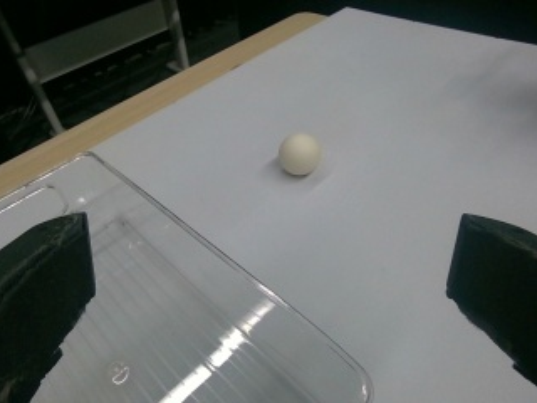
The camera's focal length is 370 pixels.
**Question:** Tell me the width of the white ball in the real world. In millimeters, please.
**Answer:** approximately 39 mm

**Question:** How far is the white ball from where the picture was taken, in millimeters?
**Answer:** approximately 336 mm

